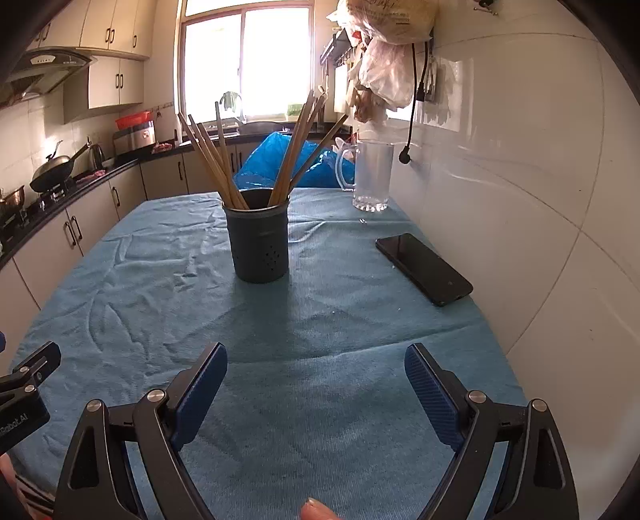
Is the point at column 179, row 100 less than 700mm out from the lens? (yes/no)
No.
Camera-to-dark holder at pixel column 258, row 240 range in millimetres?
About 272mm from the camera.
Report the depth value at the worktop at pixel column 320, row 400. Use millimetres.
Somewhere near 188mm.
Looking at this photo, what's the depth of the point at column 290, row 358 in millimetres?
Roughly 222mm.
